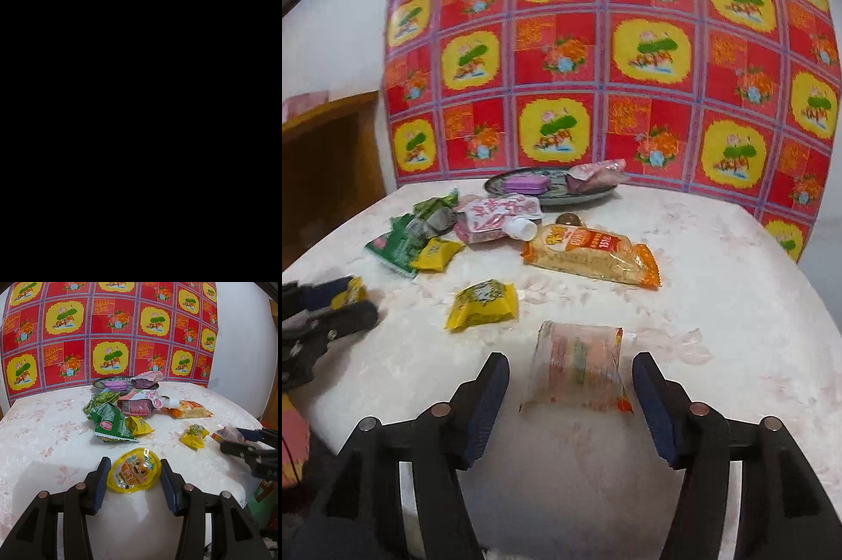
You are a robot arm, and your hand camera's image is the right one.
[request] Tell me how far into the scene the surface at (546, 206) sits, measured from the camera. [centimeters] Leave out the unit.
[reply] 29.8
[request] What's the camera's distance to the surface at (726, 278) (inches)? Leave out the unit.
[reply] 7.1
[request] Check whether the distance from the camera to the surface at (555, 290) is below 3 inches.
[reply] no
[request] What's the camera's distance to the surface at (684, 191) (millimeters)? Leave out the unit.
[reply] 382
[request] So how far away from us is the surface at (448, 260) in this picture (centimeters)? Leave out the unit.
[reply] 20.1
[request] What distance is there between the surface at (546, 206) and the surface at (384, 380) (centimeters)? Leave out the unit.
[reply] 24.3
